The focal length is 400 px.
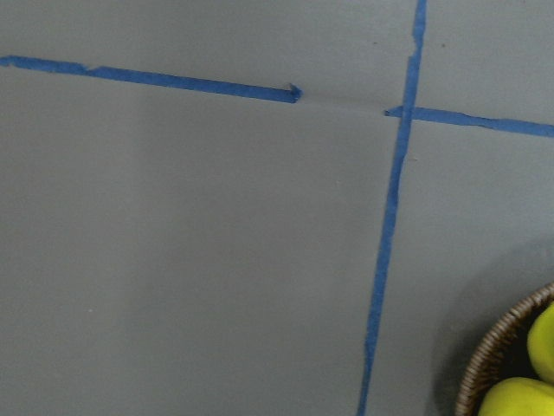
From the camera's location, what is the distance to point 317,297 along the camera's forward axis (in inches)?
13.18

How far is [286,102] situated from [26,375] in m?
0.32

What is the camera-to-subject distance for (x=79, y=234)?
336mm

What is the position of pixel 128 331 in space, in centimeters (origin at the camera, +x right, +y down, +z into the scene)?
(-12.6, 10.5, 33.7)

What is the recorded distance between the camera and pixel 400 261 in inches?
13.14

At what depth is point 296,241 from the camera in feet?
1.10

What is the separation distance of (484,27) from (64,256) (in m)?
0.40

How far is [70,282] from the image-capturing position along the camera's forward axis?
1.103 ft

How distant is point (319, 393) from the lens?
0.34 m

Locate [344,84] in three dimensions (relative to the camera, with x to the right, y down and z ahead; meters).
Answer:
(0.056, -0.102, 0.333)

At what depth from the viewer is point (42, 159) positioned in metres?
0.34

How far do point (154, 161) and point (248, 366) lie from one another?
189mm

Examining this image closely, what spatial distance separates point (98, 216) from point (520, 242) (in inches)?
13.91

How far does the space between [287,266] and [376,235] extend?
0.08 metres

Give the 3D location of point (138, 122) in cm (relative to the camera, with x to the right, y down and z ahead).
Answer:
(-11.6, -7.0, 33.4)

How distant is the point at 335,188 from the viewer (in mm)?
334

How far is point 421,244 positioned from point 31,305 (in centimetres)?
33.1

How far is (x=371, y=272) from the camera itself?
13.15 inches
